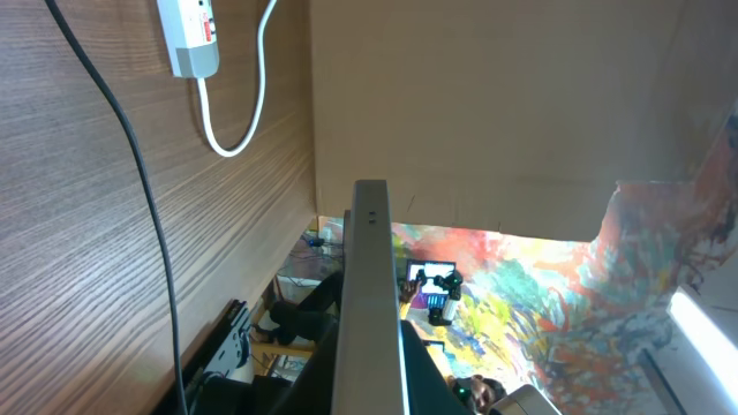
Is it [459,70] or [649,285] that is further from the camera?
[649,285]

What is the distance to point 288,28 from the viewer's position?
64.1cm

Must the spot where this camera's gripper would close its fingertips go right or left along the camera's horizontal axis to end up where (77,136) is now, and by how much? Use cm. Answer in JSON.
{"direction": "left", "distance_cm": 22.7}

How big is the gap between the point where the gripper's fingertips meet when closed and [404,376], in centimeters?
2.8

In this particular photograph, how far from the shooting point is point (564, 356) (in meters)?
2.886

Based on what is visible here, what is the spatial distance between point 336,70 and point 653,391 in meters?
3.491

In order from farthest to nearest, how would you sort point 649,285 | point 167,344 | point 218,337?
point 649,285 > point 218,337 > point 167,344

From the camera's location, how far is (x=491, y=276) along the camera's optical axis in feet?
8.804

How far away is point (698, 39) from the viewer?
2.028ft

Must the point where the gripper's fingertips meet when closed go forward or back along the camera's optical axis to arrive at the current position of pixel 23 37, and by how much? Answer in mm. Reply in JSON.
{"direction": "forward", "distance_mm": 150}

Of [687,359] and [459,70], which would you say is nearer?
[459,70]

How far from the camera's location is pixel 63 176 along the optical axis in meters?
0.283

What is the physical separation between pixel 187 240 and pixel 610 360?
10.851ft

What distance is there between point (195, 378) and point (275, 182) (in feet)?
1.097

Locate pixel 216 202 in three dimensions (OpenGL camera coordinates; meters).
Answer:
(-0.203, 0.009, -0.492)

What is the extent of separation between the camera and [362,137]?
0.817 m

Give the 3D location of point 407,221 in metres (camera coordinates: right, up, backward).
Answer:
(0.090, -0.031, -0.890)

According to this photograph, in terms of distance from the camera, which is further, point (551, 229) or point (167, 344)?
point (551, 229)

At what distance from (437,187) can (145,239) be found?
600 millimetres

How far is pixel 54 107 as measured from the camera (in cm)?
27.0

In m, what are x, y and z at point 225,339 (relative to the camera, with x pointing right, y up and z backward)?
(-0.199, -0.180, -0.512)

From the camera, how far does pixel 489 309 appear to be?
9.312ft

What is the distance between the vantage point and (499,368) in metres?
3.102

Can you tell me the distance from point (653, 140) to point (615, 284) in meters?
2.213

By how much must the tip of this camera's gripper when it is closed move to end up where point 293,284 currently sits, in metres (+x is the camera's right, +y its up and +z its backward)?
(-0.561, -0.520, -2.654)

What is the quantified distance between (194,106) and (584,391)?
3.600 m

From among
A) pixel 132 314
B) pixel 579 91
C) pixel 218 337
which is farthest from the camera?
pixel 579 91
